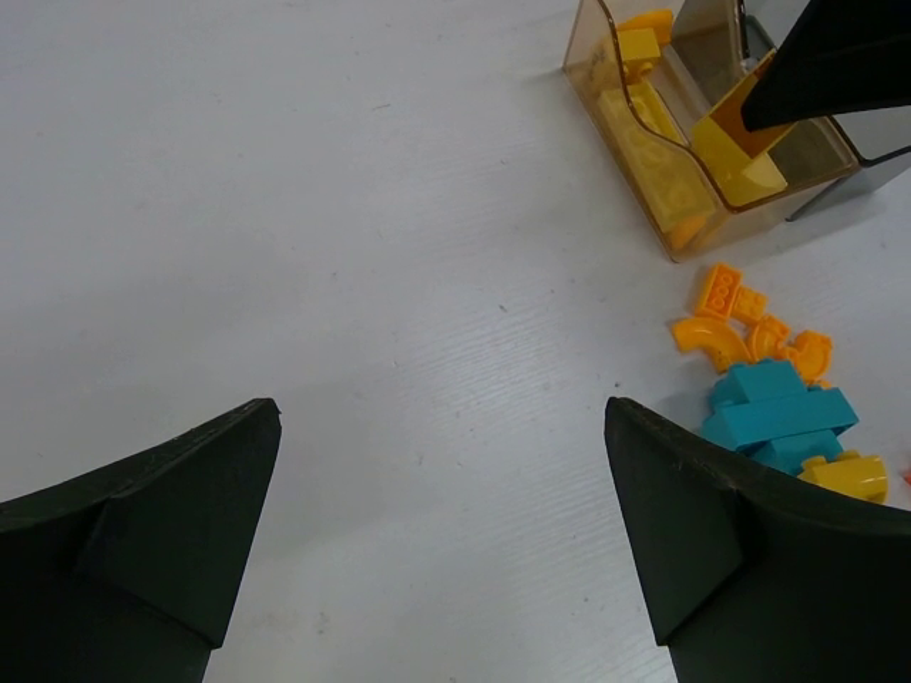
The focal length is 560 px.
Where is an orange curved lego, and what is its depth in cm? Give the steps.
Location: (766, 337)
Endpoints: (749, 332), (781, 348)
Size in pixels = √((781 − 749)² + (348 − 332)²) = 36 px
Actual size ≈ 1.9 cm
Distance from the camera = focal length × actual size / size in pixels = 560 × 1.9 / 36 = 29.6 cm
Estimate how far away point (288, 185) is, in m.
0.32
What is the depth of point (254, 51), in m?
0.34
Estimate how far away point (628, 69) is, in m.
0.32
